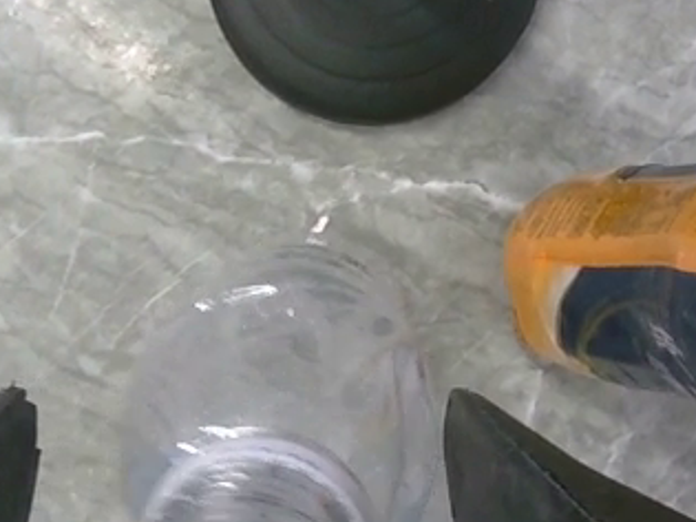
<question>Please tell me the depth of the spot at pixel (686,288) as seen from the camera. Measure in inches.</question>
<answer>About 7 inches</answer>
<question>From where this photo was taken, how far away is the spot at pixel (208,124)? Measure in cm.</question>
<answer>About 30 centimeters</answer>
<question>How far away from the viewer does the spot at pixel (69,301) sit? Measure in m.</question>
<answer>About 0.30 meters</answer>
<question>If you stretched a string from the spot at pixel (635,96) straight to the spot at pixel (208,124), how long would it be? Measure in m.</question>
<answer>About 0.15 meters</answer>
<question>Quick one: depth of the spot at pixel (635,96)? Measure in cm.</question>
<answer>About 32 centimeters</answer>
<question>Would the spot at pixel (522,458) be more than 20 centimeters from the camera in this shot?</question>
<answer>No</answer>
